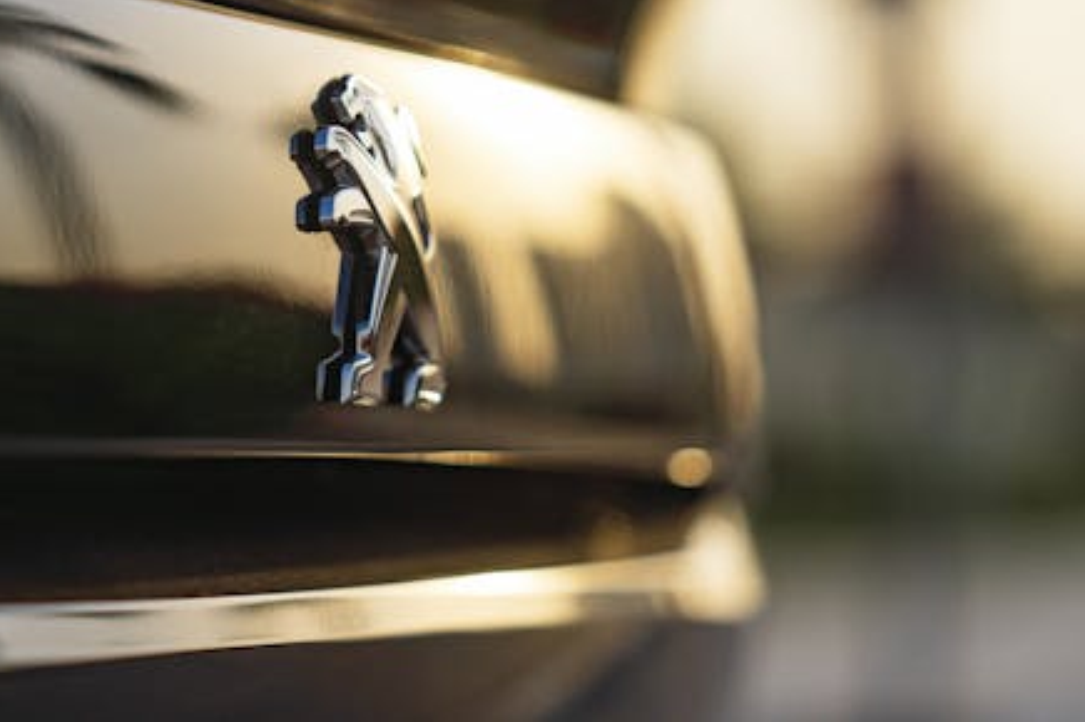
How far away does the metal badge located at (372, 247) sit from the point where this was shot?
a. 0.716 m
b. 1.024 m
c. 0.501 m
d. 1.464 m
b. 1.024 m
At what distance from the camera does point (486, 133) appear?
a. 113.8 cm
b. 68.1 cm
a. 113.8 cm
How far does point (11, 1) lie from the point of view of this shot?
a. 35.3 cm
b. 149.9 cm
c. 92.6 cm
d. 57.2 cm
c. 92.6 cm
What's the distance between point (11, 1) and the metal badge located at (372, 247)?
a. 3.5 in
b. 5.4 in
b. 5.4 in
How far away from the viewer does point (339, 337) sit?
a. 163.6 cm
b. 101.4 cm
b. 101.4 cm
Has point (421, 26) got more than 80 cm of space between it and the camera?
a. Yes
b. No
a. Yes
